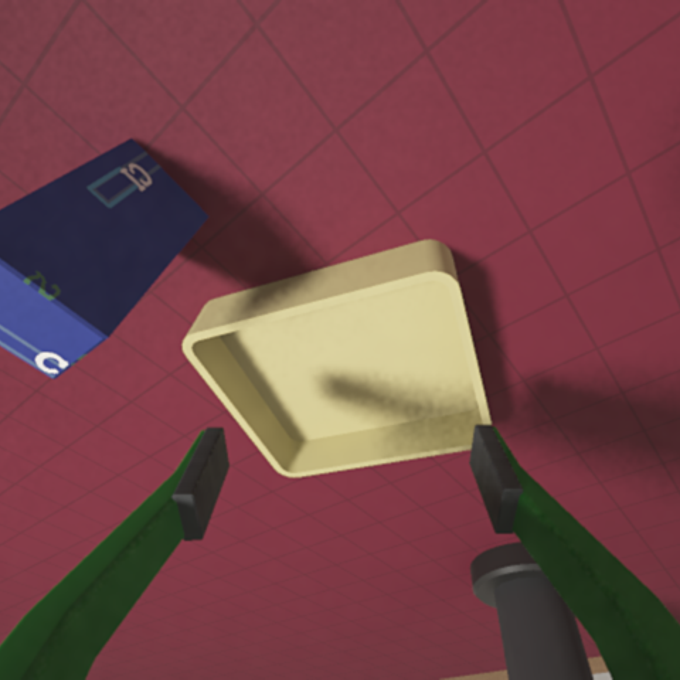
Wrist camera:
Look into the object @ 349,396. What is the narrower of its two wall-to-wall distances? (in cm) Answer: 10.1 centimeters
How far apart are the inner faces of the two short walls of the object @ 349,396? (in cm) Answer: 11.4 centimeters
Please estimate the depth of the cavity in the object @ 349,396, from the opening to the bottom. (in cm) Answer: 2.2 centimeters
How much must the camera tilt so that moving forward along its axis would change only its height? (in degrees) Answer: 40°
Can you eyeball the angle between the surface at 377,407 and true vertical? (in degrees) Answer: 90°
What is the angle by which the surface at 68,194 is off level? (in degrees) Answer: 90°
